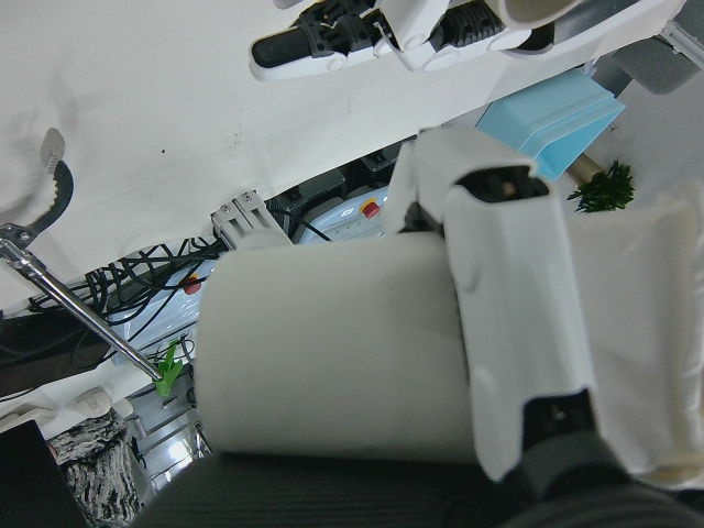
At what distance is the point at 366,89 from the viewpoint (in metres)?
0.650

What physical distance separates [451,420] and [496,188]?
0.045 metres

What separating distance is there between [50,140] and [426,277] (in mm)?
417

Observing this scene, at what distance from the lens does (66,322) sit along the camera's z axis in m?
0.689

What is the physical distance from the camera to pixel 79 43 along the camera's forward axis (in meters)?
0.369

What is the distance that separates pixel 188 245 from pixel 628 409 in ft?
2.265

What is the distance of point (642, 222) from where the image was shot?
0.100m

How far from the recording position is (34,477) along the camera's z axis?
664 millimetres

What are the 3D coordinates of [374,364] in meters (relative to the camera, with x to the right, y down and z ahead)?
(0.004, 0.019, 0.102)

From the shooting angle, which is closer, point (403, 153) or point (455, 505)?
point (455, 505)

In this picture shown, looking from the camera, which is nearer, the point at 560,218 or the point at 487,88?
the point at 560,218

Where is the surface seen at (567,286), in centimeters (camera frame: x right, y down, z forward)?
(3.4, 0.3, 8.3)

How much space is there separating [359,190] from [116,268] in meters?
0.411

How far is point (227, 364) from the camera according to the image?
10.7 centimetres

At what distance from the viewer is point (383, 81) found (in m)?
0.657

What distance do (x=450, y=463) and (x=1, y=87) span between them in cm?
40.6

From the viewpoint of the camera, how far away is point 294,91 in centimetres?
56.3

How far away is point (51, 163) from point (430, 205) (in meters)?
0.417

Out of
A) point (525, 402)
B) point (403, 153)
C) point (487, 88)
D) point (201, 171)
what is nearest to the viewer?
point (525, 402)

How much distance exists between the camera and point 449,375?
0.101m

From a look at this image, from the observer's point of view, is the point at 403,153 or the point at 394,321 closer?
the point at 394,321

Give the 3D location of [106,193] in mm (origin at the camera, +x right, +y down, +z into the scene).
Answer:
(-248, -75, 511)

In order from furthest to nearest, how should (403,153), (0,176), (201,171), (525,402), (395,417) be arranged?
(201,171), (0,176), (403,153), (395,417), (525,402)
